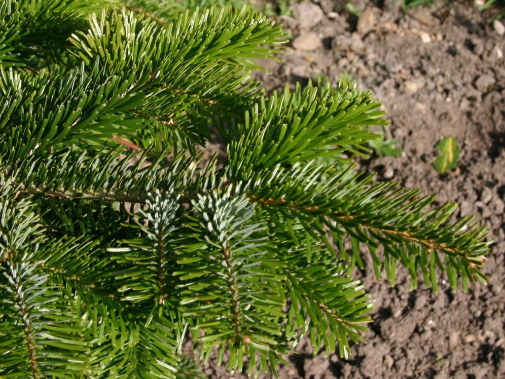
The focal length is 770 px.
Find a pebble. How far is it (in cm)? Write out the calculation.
Pixel: (307, 42)
Edges: (293, 43), (320, 41)
Apparent size = sqrt((320 - 293)**2 + (43 - 41)**2) = 27 px
Actual size ~ 2.6 cm
Depth = focal length * actual size / apparent size = 770 * 2.6 / 27 = 74.1 cm
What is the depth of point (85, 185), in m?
0.386
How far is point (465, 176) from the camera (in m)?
0.619
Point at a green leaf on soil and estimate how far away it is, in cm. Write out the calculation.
Pixel: (447, 154)
Edges: (442, 173), (451, 137)
Apparent size = sqrt((451 - 442)**2 + (173 - 137)**2) = 37 px
Actual size ~ 3.1 cm
Depth = focal length * actual size / apparent size = 770 * 3.1 / 37 = 64.5 cm
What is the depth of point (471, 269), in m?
0.364
